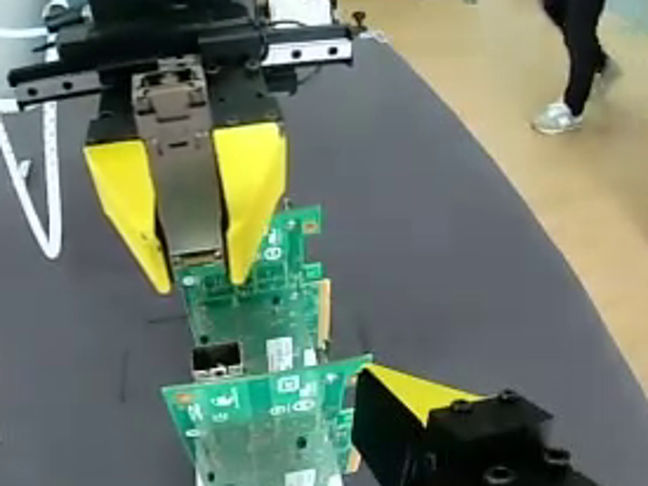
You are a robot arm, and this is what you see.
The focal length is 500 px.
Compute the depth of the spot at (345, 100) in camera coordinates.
~22.9 inches
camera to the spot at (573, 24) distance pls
~67.0 inches
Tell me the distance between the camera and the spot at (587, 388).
~11.5 inches
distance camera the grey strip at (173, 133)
~3.7 inches
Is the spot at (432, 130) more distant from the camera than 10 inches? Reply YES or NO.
YES
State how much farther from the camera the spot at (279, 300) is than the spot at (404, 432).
~5.8 inches
